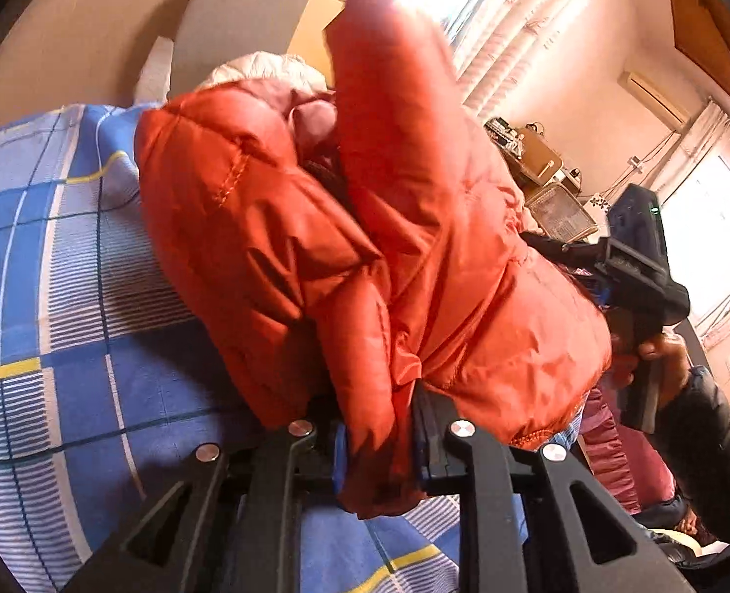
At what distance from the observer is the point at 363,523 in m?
0.125

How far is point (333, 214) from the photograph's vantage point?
0.266ft

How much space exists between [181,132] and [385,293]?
87 millimetres

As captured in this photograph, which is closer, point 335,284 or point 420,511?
point 335,284

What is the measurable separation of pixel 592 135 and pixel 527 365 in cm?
327.4

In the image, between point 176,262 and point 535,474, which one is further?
point 176,262

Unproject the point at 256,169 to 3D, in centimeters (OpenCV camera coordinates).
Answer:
(-3.2, -3.7, 7.9)

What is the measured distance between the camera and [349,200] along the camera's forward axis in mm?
88

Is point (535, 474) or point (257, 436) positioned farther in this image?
point (257, 436)

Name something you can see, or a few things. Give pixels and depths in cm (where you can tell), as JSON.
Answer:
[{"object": "blue checked bedsheet", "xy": [55, 323]}, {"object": "orange puffer jacket", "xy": [377, 244], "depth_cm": 8.6}, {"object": "cluttered shelf", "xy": [540, 165], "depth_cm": 186.2}]

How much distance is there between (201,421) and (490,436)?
13.3 cm

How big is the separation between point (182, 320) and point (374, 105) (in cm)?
15.3

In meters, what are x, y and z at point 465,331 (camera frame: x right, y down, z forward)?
(0.032, 0.011, 0.091)

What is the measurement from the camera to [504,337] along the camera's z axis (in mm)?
93

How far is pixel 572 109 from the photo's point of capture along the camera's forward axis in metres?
1.881

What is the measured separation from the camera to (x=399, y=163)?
0.080m

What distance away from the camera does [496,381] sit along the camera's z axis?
0.092 meters

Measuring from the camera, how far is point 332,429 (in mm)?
76
